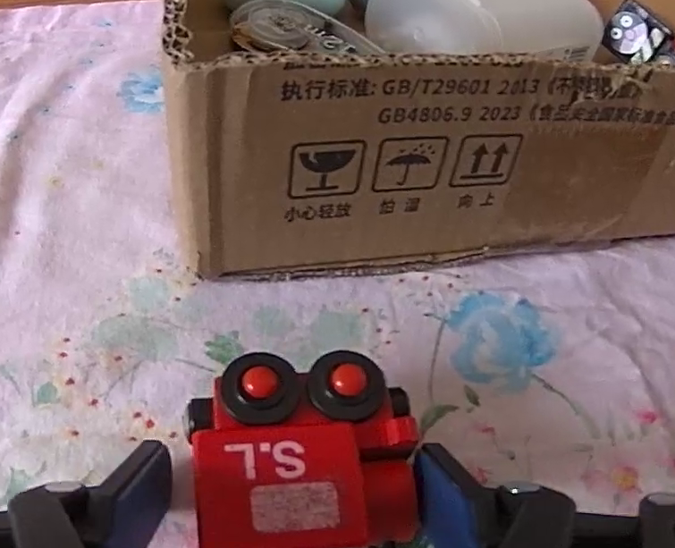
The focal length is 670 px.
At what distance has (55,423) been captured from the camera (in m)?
0.164

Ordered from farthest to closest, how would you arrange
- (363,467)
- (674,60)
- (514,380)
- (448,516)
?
(674,60) → (514,380) → (363,467) → (448,516)

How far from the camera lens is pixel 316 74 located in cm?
15.4

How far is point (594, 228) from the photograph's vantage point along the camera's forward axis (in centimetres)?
22.7

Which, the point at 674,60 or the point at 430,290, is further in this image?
the point at 674,60

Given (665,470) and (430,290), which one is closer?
(665,470)

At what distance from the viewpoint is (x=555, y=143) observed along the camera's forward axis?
0.192 metres

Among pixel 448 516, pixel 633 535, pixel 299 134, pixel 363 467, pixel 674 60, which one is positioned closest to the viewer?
pixel 633 535

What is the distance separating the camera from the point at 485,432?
0.593ft

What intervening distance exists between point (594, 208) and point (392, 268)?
0.074 m

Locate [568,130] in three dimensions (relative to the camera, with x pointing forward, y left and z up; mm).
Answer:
(189, -69, 43)

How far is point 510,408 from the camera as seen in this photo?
0.188 meters

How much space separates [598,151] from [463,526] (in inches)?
5.47

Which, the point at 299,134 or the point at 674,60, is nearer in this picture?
the point at 299,134

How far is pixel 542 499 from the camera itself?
9.5 centimetres

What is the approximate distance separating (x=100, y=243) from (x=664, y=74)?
0.187 meters

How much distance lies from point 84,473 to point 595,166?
0.581 ft

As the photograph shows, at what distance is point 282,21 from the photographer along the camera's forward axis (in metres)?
0.257

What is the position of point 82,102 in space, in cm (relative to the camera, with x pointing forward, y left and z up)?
(26.1, 10.6, 7.3)

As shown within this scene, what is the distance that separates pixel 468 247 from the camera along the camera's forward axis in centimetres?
21.8

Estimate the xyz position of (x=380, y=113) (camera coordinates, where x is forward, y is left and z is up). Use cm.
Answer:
(16.8, -1.1, 4.1)

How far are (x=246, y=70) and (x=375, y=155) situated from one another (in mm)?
45

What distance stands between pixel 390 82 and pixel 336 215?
4.6 centimetres
